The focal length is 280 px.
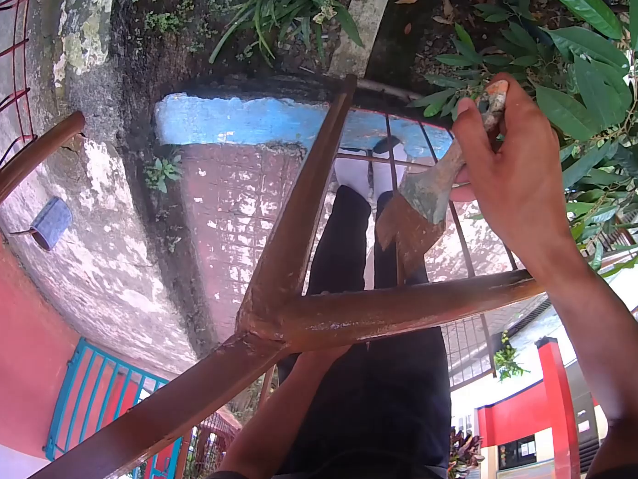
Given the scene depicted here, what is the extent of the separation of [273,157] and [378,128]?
1.080 ft

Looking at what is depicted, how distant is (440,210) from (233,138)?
0.590m

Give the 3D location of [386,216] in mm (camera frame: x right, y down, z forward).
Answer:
(72, -25, 298)

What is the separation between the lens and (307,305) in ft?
0.676

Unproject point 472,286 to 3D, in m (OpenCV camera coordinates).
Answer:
(0.136, 0.041, 0.222)

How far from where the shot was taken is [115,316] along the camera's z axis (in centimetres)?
104.2

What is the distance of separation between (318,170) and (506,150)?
249 mm

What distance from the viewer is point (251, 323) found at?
0.188 metres

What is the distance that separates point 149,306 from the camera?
88.9 cm

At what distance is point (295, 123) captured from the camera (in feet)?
2.233

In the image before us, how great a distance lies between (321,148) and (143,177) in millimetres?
455

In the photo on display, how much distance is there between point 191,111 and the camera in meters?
0.571

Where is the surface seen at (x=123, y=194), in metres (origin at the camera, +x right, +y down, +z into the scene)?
(-0.446, -0.106, 0.524)

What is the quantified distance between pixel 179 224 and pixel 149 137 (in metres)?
0.326

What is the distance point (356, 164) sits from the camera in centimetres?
86.8

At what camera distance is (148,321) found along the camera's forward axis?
0.982 metres

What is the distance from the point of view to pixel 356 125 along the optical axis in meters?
0.741
